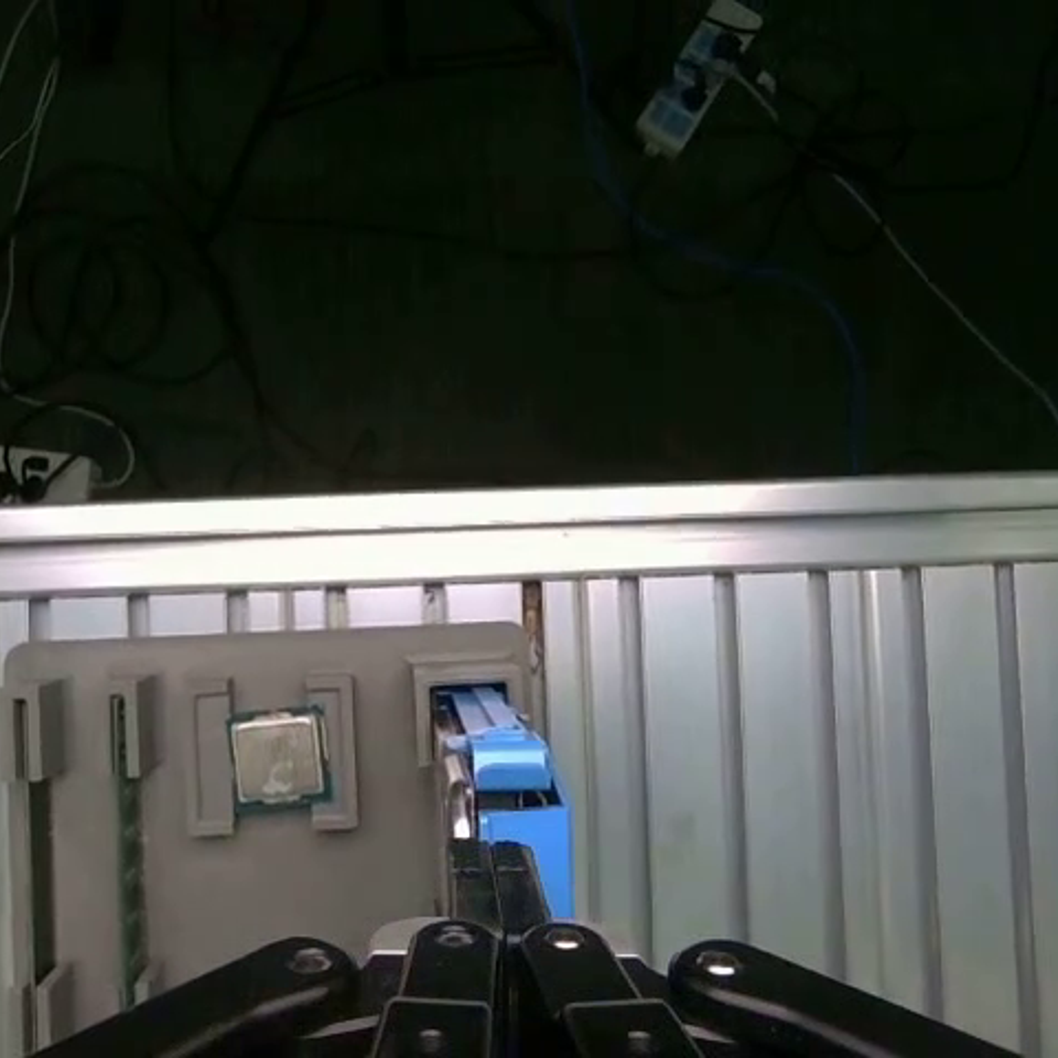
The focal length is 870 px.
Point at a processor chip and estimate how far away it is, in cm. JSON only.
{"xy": [281, 748], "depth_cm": 32.9}
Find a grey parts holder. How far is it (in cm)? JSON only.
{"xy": [162, 876], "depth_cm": 33.8}
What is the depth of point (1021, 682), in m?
0.360
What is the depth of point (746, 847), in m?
0.353
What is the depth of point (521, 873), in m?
0.148
